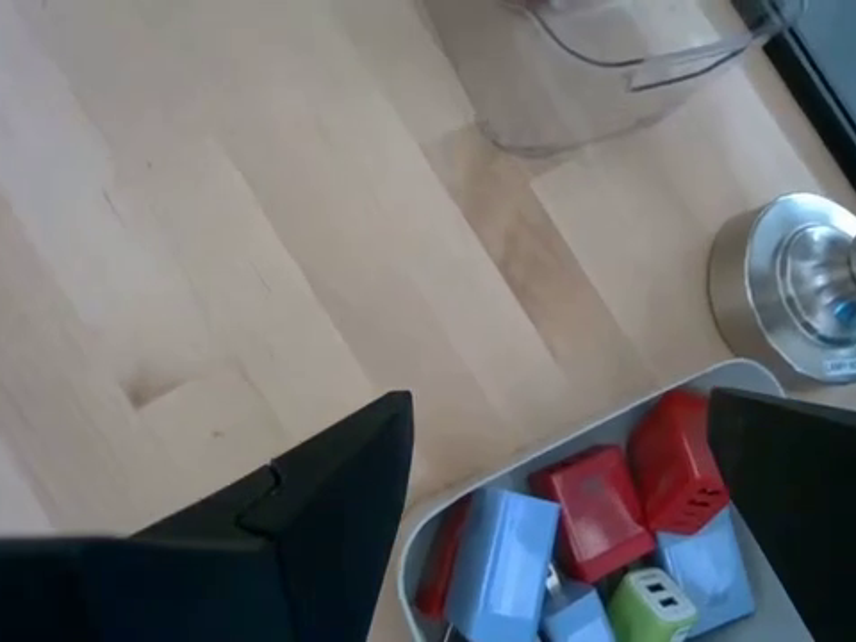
**Question:** How far forward is the blue block at (498, 589), measured from the fingertips along where the gripper points?
**Answer:** 3.0 inches

**Question:** Which way, up or down in its own camera frame, should the end effector shift to point directly at the blue block at (498, 589)?
**Answer:** Down

**Question:** What move do the gripper fingers need, in their own frame, to reach the red block at (605, 535)?
**Answer:** 1.4 inches to the right, 5.6 inches down, 5.2 inches forward

**Question:** Left or right: where is the blue block at (498, 589) relative to the jaws?
**Answer:** Left

